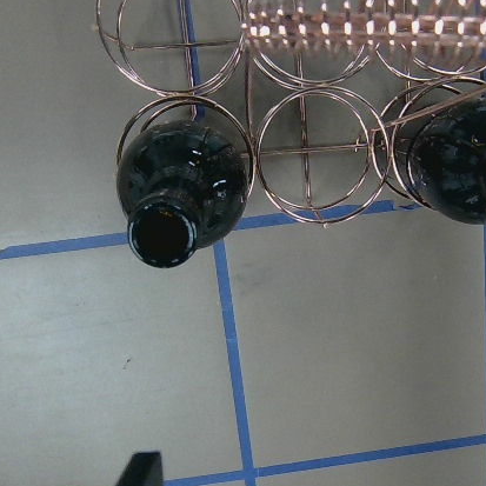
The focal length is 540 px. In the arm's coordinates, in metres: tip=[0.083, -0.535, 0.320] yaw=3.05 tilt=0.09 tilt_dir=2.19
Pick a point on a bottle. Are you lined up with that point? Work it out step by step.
Bottle: at (181, 173)
Spot straight below the gripper: (276, 266)
Offset right in the picture ≈ -0.052 m
Offset up in the picture ≈ 0.084 m
Picture right, in the arm's axes = (cos(yaw), sin(yaw)) = (cos(3.05), sin(3.05)) = (-0.996, 0.091)
Picture up, in the arm's axes = (-sin(yaw), cos(yaw)) = (-0.091, -0.996)
Move = offset right × picture right + offset up × picture up = -0.052 × (-0.996, 0.091) + 0.084 × (-0.091, -0.996) = (0.044, -0.088) m
New position = tip + move = (0.083, -0.535) + (0.044, -0.088) = (0.127, -0.623) m
Distance to move = √(0.044² + (-0.088)²) = 0.098 m
Lined up (within 0.02 m)? 0.098 ≥ 0.02, so no
